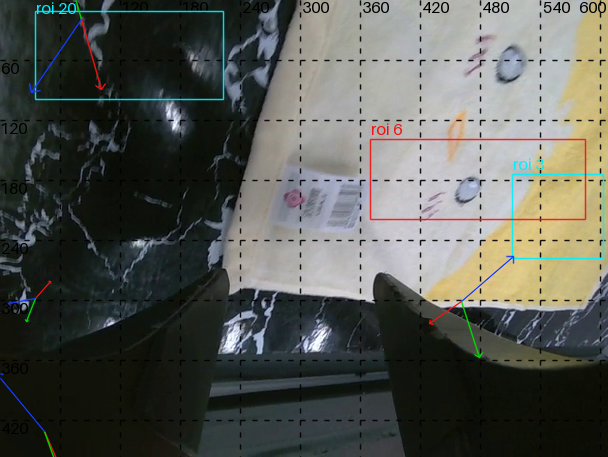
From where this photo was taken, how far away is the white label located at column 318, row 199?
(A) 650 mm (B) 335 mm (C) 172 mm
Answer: C
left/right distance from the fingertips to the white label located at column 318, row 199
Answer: Right: 8 mm.
